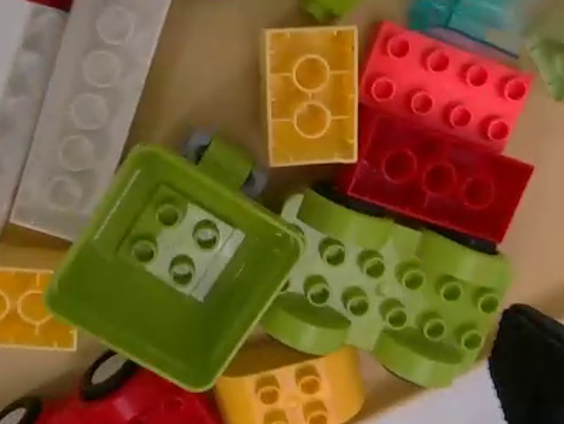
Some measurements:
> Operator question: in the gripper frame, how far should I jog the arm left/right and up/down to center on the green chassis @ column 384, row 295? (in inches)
Right: 2.3 inches / down: 2.8 inches
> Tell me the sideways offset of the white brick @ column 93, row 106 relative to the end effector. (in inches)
Left: 1.9 inches
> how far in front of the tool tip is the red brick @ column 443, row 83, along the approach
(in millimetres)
125 millimetres
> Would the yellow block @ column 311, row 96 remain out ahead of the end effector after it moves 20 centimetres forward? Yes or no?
No
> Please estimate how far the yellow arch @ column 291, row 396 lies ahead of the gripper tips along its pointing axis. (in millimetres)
81 millimetres
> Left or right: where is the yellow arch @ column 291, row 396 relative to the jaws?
Right
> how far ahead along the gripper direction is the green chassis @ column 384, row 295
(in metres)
0.090 metres
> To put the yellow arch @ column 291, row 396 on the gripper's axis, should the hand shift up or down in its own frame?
Down
